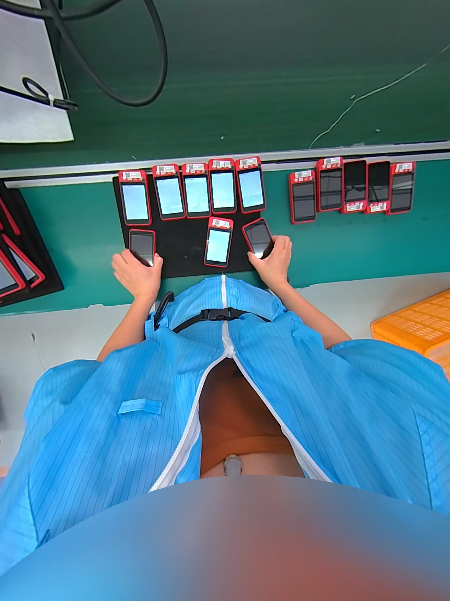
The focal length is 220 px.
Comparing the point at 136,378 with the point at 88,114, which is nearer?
the point at 136,378

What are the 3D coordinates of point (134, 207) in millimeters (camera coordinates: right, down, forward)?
(-217, -223, 529)

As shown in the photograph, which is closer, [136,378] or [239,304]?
[136,378]

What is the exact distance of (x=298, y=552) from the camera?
16.8 centimetres

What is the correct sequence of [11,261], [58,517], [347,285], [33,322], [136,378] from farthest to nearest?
1. [347,285]
2. [33,322]
3. [11,261]
4. [136,378]
5. [58,517]

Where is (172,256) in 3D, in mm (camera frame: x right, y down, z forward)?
(-139, -115, 581)

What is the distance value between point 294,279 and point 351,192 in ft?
0.852

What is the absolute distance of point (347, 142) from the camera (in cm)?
55.0

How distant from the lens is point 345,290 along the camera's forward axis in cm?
166.5

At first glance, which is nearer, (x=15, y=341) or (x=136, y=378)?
(x=136, y=378)

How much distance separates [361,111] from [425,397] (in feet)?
2.084

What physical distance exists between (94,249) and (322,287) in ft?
5.418

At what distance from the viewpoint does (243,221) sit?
0.564 meters

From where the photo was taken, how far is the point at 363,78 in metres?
0.539

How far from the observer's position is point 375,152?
55.8 cm

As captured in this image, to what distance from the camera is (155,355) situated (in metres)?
0.293

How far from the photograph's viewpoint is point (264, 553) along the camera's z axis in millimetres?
167

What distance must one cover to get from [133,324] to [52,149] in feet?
1.498

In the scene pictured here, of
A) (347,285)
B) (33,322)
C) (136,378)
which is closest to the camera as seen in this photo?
(136,378)

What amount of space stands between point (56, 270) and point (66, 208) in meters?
0.158

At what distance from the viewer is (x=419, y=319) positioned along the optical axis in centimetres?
135.2

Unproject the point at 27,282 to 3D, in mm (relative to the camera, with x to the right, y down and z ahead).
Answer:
(-445, -40, 496)

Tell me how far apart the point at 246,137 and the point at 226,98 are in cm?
9.1
